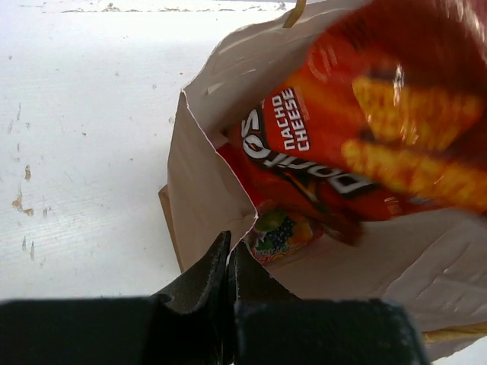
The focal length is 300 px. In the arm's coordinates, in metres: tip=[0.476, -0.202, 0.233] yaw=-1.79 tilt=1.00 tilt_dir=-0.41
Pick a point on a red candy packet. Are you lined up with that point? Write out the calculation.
Red candy packet: pixel (278, 232)
Spot straight below the gripper: (187, 227)
Gap right in the image ≈ 0.088 m
Gap up in the image ≈ -0.004 m
Image right, in the arm's axes = (cos(yaw), sin(yaw)) = (cos(-1.79), sin(-1.79)) = (-0.217, -0.976)
Image up, in the arm's axes = (-sin(yaw), cos(yaw)) = (0.976, -0.217)
Move = gap right × image right + gap up × image up = 0.088 × (-0.217, -0.976) + (-0.004) × (0.976, -0.217) = (-0.023, -0.085) m
New position = tip + move = (0.476, -0.202) + (-0.023, -0.085) = (0.453, -0.287) m
Distance to move = √((-0.023)² + (-0.085)²) = 0.088 m
Lined up (within 0.02 m)? 0.088 ≥ 0.02, so no
